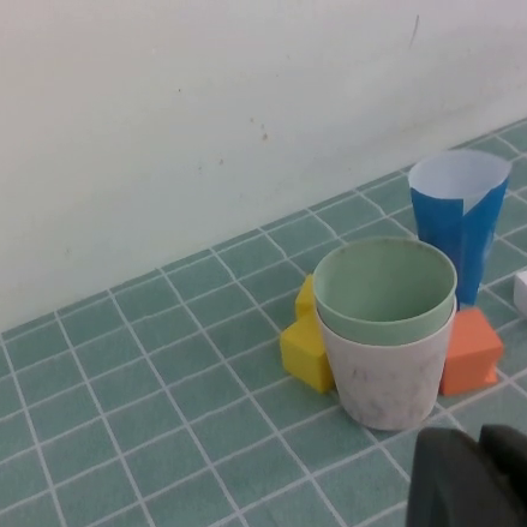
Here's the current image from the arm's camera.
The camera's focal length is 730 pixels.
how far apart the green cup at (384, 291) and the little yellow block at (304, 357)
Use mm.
Estimated: 72 mm.
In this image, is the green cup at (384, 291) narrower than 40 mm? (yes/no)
no
